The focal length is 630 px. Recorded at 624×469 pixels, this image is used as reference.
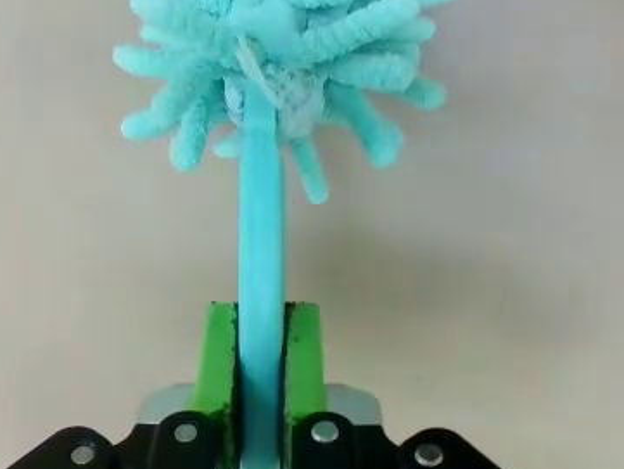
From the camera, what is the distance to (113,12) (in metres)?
0.24

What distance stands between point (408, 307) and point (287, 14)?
0.531ft

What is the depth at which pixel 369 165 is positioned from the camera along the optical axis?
9.49 inches

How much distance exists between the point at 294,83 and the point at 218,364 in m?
0.06

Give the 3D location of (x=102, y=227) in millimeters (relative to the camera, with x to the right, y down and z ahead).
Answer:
(-90, -2, 261)

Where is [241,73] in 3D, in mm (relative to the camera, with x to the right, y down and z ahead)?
(-14, -32, 121)

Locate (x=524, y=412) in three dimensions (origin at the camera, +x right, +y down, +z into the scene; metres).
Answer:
(0.094, 0.078, 0.256)

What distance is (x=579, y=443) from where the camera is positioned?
257mm

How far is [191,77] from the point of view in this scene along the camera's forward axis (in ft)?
0.41

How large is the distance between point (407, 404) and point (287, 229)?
91mm

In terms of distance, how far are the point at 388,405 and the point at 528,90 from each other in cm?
14.1

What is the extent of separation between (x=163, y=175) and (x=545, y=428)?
19.9 centimetres

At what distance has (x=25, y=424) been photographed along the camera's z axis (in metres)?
0.29

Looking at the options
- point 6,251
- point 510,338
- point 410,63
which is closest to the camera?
point 410,63

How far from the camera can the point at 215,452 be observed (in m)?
0.10

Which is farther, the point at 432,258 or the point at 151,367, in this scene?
the point at 151,367

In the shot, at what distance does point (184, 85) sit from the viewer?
5.04 inches

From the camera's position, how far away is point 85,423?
28.5 cm

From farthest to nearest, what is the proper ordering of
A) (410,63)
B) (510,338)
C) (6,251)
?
(6,251), (510,338), (410,63)

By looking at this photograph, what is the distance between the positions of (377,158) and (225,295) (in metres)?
0.13

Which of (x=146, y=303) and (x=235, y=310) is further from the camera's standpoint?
(x=146, y=303)

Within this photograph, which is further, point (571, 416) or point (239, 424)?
point (571, 416)

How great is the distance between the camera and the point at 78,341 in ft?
0.90
